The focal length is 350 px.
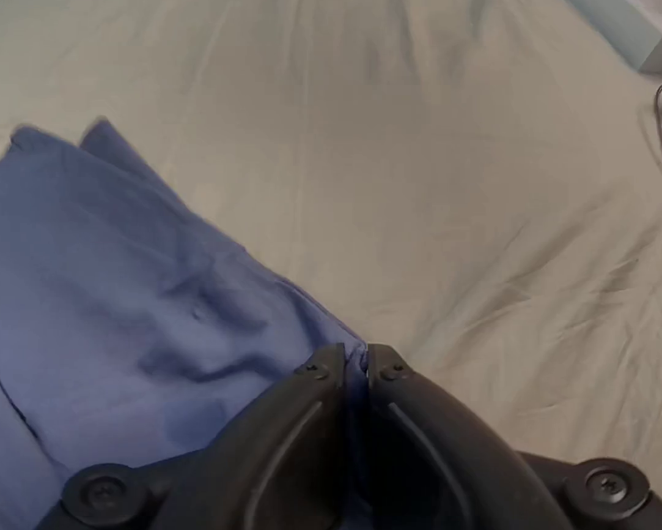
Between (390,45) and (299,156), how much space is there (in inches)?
4.90

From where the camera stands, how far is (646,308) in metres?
0.157

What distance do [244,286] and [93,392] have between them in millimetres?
86

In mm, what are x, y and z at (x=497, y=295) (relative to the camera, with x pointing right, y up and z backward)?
(81, -17, -159)

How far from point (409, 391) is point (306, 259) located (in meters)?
0.091

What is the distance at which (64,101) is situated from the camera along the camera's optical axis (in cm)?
18.4

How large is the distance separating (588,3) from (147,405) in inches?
22.44

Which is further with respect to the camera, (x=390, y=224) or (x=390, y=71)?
(x=390, y=71)

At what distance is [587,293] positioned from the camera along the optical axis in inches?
6.31

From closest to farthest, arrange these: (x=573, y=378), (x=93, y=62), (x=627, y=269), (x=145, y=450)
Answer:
(x=145, y=450) < (x=573, y=378) < (x=627, y=269) < (x=93, y=62)

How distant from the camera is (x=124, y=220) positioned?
5.89 inches

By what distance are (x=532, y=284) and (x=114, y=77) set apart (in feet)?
0.979

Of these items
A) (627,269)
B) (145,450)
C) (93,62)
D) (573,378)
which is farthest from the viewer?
(93,62)

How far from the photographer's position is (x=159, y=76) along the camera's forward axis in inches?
7.68

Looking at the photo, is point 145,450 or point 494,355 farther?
point 494,355

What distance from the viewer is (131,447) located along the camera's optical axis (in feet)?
0.396

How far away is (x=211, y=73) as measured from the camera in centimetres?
19.7

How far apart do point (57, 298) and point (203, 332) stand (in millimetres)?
77

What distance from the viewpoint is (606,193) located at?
0.605 ft

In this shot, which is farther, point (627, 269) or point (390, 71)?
point (390, 71)

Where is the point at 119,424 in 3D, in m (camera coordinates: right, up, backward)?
(-0.089, -0.071, -0.123)

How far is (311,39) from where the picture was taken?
0.702 ft

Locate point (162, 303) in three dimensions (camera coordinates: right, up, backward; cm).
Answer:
(-7.3, -1.9, -14.1)
